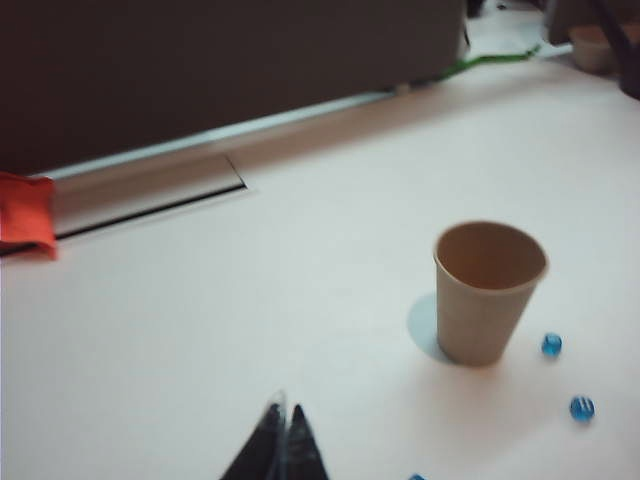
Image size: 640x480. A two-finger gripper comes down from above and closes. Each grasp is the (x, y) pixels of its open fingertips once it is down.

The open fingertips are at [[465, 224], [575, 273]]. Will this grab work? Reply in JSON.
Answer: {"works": false, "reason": "slips"}

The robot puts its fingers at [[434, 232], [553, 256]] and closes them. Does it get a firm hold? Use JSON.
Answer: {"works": false, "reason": "slips"}

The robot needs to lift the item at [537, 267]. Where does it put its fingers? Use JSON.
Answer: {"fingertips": [[420, 267], [549, 300]]}

